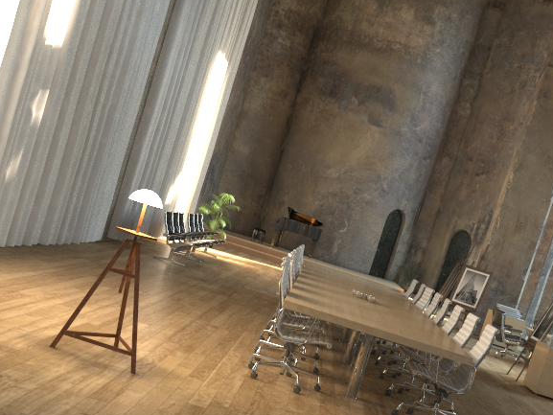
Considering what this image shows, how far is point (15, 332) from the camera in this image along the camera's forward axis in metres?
6.27

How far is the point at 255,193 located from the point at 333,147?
3038 millimetres

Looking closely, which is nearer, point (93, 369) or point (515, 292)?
point (93, 369)

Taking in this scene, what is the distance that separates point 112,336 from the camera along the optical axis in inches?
257

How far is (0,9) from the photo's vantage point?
8252 mm

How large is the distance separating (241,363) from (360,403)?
1.14 m

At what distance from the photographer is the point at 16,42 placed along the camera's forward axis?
8.78m

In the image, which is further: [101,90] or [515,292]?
[515,292]

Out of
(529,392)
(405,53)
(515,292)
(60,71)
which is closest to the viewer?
(60,71)

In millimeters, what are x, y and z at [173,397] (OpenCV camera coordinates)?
(-701, 1294, 5704)

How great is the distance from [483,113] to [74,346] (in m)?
22.8

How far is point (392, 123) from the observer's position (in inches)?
1036

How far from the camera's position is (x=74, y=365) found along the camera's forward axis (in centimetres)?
578

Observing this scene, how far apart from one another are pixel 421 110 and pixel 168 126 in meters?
12.1

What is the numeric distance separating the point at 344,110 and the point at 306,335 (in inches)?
775

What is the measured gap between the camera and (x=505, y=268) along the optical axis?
64.2 feet

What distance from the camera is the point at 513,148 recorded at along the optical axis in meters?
26.2

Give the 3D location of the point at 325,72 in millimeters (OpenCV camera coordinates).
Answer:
(1563, -4210, 27115)

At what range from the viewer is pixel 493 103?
2704 centimetres

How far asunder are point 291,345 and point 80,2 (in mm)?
5071

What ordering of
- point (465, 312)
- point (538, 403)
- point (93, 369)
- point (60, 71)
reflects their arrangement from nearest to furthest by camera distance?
point (93, 369) → point (60, 71) → point (538, 403) → point (465, 312)

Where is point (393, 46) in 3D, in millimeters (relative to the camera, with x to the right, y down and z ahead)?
(3595, -4883, 26278)

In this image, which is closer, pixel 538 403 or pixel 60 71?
pixel 60 71
